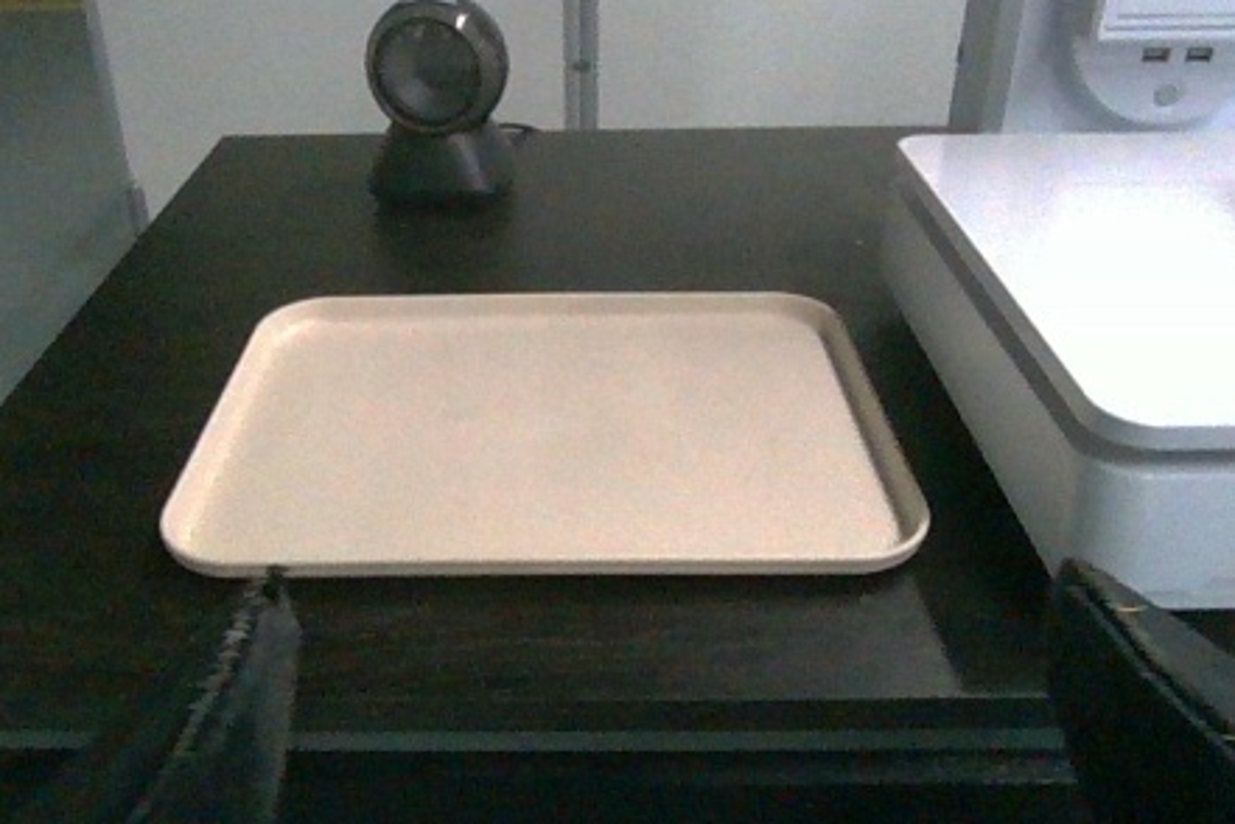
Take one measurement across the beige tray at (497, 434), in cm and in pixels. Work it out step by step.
Actual size ≈ 30.2 cm
Opposite edges: (202, 436), (888, 433)
Size in pixels = √((888 − 202)² + (436 − 433)²) = 686 px
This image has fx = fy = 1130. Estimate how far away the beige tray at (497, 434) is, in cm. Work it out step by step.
Depth = focal length × actual size / size in pixels = 1130 × 30.2 / 686 = 49.7 cm
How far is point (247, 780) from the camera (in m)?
0.088
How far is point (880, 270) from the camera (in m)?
0.599
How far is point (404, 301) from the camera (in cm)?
60.8
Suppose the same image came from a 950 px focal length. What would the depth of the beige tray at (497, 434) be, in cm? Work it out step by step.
Depth = focal length × actual size / size in pixels = 950 × 30.2 / 686 = 41.8 cm
